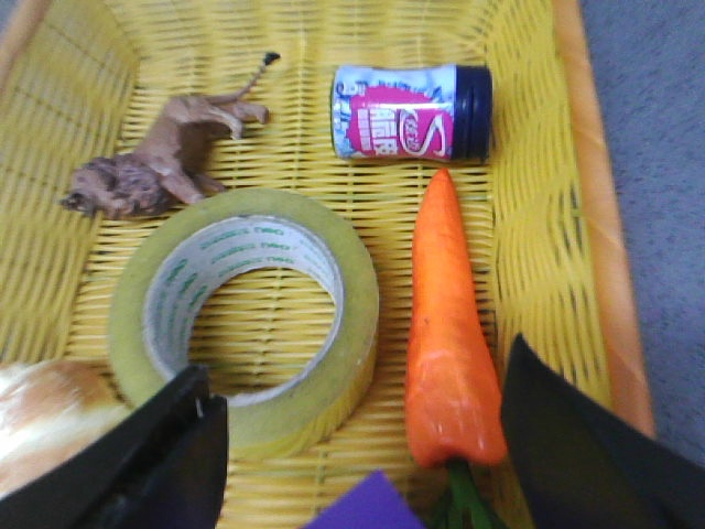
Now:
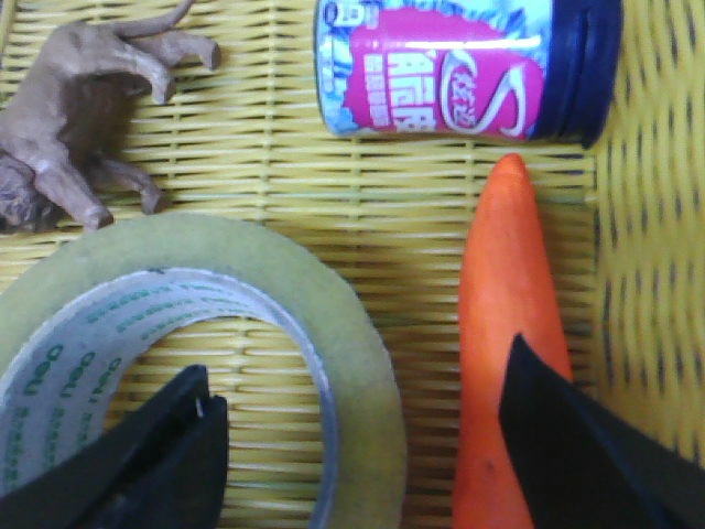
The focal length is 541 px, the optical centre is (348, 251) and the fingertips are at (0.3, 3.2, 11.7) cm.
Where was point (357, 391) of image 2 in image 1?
[353, 272]
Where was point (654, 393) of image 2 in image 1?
[520, 297]
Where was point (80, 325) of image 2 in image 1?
[197, 249]
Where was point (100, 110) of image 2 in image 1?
[196, 145]
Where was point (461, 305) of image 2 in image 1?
[411, 249]
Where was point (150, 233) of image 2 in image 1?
[239, 198]
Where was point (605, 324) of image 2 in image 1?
[497, 265]
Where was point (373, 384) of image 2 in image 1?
[362, 269]
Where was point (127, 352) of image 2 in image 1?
[210, 283]
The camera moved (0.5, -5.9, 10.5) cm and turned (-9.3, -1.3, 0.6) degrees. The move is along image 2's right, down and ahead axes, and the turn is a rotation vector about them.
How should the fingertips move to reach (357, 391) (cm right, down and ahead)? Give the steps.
Same point in image 1: (353, 272)
Lens distortion: small
Without the rotation = (353, 272) rotated by (9.3, 1.3, -0.6) degrees = (365, 184)
Parallax in y = 184 − 391 = -207 px
Pixels from centre = 184 − 251 = -67 px
Depth = (focal length × move down − pixels from centre × move ahead) / parallax = (541 × (-5.9) − (-67) × 10.5) / (-207) = (-3191.9 − (-703.5)) / (-207) = -2488.4 / (-207) = 12.0 cm
Right of the camera = (x − centre x) × depth / focal length = (357 − 348) × 12.0 / 541 = 0.2 cm
Down from the camera = (y − centre y) × depth / focal length = (391 − 251) × 12.0 / 541 = 3.1 cm
Offset = (right, down, depth) − fingertips = (0.2, 3.1, 12.0) − (0.3, 3.2, 11.7) = (-0.1, -0.1, 0.3) cm
Would the fingertips close on that exact spot? yes
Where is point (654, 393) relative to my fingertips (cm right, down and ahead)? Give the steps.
Same point in image 1: (520, 297)
Lens distortion: small
Without the rotation = (520, 297) rotated by (9.3, 1.3, -0.6) degrees = (534, 207)
Parallax in y = 207 − 393 = -186 px
Pixels from centre = 207 − 251 = -44 px
Depth = (focal length × move down − pixels from centre × move ahead) / parallax = (541 × (-5.9) − (-44) × 10.5) / (-186) = (-3191.9 − (-462)) / (-186) = -2729.9 / (-186) = 14.7 cm
Right of the camera = (x − centre x) × depth / focal length = (654 − 348) × 14.7 / 541 = 8.3 cm
Down from the camera = (y − centre y) × depth / focal length = (393 − 251) × 14.7 / 541 = 3.9 cm
Offset = (right, down, depth) − fingertips = (8.3, 3.9, 14.7) − (0.3, 3.2, 11.7) = (8.0, 0.7, 3.0) cm
Would the fingertips close on that exact spot? no
